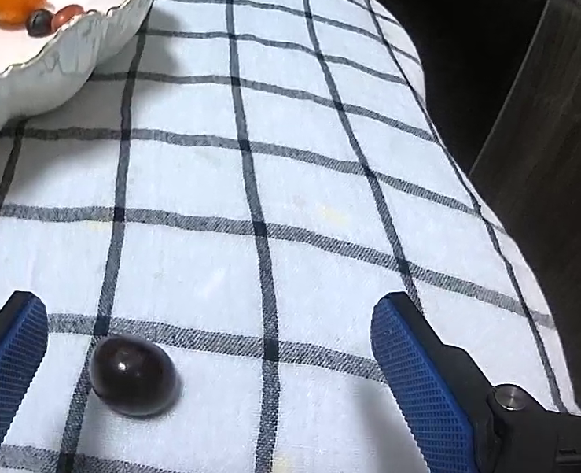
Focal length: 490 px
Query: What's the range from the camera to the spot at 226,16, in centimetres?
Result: 31.6
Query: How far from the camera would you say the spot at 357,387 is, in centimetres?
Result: 16.6
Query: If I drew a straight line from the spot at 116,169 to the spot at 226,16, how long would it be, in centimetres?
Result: 16.4
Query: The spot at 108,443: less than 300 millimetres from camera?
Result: yes
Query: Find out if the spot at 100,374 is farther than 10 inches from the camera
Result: no
